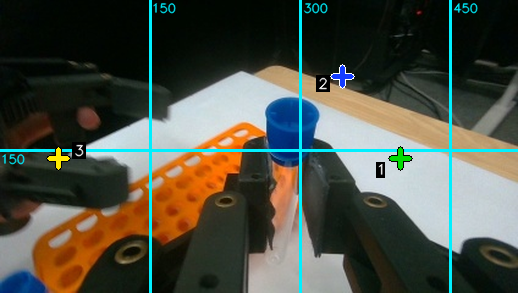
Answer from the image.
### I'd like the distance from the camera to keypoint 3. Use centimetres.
11.6 cm.

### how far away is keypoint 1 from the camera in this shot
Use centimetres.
32.6 cm.

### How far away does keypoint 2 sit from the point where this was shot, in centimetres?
150.9 cm.

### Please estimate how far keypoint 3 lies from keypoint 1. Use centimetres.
33.7 cm.

